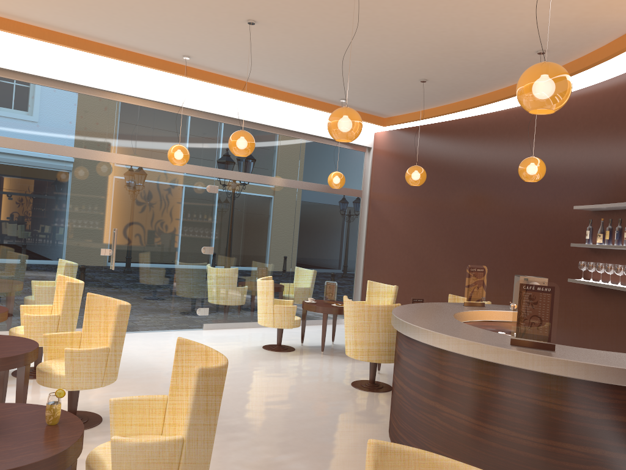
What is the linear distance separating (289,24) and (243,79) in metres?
2.50

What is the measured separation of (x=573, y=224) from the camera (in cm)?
681

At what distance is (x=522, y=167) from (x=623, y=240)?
133cm

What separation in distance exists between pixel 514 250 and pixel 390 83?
302 cm

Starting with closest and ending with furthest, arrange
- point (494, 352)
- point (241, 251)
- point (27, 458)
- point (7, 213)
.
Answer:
point (27, 458) < point (494, 352) < point (7, 213) < point (241, 251)

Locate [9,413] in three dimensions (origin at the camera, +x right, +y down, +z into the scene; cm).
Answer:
(-152, 89, 272)

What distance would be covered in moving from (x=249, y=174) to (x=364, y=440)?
561 centimetres

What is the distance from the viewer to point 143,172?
8.15 meters

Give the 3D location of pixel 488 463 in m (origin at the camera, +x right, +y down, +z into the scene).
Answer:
(1.09, 1.41, 3.35)

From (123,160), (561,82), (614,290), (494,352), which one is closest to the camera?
(561,82)

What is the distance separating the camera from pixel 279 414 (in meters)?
5.04

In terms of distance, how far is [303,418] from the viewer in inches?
197

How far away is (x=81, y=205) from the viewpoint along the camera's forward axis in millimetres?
7647

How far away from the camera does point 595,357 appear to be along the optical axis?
10.6ft

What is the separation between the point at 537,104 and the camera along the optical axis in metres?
3.06

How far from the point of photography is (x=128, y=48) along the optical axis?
7.31m

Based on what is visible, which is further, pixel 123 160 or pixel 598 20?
pixel 123 160

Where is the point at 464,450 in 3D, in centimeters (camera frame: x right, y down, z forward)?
(97, 138, 347)

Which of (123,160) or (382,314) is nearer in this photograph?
(382,314)

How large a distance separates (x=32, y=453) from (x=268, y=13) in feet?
15.9

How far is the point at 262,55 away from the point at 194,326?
433cm

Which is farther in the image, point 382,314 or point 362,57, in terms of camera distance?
point 362,57

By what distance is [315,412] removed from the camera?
519cm
